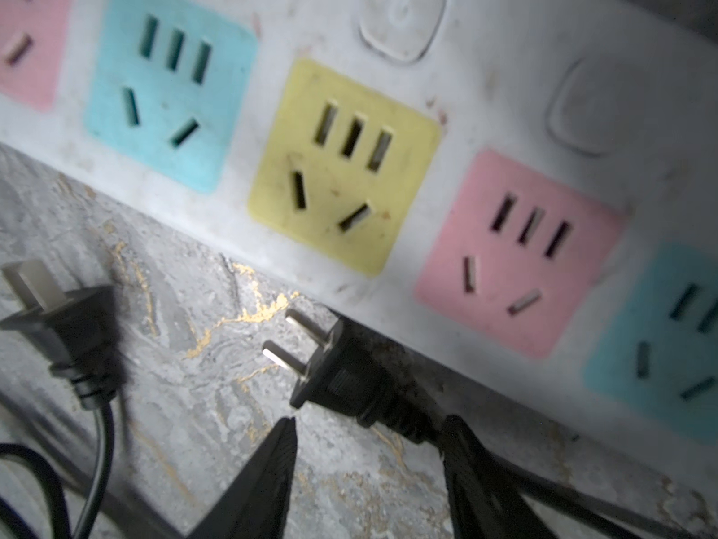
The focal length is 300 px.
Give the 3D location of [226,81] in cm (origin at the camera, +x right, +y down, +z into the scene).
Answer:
(-2.8, -3.8, 6.5)

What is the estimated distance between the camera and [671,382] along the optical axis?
0.065 metres

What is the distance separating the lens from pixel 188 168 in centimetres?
7.0

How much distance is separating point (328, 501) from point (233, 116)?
128 mm

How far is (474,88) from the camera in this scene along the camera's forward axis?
5.9cm

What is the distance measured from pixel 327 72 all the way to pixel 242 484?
0.280 feet

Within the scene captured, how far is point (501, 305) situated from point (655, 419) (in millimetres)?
44

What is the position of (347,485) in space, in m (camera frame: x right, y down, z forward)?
(-0.004, 0.077, 0.117)

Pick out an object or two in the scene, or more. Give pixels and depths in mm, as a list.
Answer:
- black two-pin plug [336,368]: 92 mm

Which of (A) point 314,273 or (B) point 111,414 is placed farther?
(B) point 111,414

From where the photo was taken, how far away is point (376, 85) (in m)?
0.061

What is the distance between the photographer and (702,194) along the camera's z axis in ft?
0.187

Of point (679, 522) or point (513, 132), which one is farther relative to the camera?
point (679, 522)

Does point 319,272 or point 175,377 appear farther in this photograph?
point 175,377

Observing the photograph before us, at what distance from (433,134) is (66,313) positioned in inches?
4.84

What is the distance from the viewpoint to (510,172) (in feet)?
0.200

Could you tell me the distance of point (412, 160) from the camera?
63 mm

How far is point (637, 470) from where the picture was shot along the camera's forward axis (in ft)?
0.331
